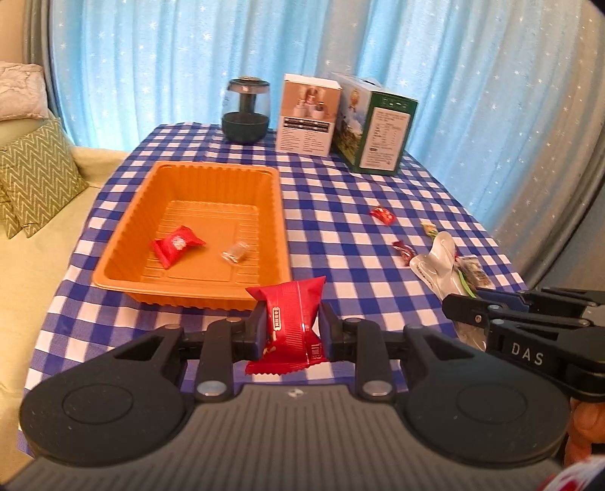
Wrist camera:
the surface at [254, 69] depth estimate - 81.5 cm
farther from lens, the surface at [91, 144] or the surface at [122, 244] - the surface at [91, 144]
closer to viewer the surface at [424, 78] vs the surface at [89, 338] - the surface at [89, 338]
